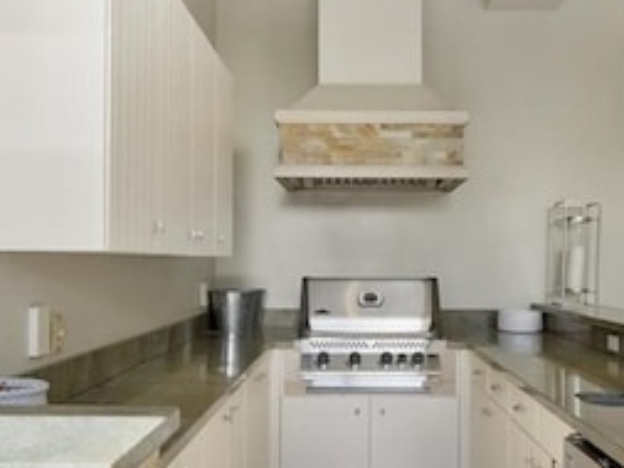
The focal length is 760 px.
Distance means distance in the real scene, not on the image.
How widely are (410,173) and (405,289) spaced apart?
0.85 m

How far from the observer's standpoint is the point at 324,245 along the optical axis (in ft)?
14.7

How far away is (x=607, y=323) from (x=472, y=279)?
1231 mm

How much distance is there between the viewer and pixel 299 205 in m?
4.50

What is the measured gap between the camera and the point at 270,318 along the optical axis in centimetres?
448

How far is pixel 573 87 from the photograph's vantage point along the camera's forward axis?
4492mm

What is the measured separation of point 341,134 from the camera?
376cm

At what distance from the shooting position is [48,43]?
1759 mm

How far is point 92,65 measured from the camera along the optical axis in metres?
1.73

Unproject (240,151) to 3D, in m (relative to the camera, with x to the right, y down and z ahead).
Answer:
(-0.40, -0.48, 4.55)

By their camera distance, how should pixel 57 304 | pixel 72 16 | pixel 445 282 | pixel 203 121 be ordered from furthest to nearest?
pixel 445 282
pixel 203 121
pixel 57 304
pixel 72 16

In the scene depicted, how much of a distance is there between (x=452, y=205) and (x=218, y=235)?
1.75m

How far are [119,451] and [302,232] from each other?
358 cm

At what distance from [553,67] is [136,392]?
330 cm

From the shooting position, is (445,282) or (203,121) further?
(445,282)

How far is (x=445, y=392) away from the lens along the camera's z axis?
369 centimetres

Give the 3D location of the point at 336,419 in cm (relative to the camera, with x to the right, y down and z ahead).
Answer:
(13, 91, 368)

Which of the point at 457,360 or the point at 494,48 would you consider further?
the point at 494,48

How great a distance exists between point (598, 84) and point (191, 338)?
2795 mm

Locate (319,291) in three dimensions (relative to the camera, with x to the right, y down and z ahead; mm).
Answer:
(55, 335, 4349)

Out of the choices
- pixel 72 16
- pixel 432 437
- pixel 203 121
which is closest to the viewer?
pixel 72 16

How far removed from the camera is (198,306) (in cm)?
409

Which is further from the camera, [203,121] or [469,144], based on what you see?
[469,144]
